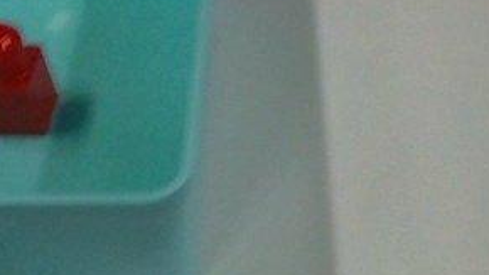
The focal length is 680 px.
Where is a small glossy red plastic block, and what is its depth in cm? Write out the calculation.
Position in the image: (9, 83)
Opposite edges: (11, 26), (11, 134)
Size in the image = 134 − 26 = 108 px
Physical size ≈ 5.3 cm
Depth = focal length × physical size / size in the image = 680 × 5.3 / 108 = 33.4 cm
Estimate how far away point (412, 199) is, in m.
0.316
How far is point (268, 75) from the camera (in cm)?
35.7
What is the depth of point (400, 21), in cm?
38.0
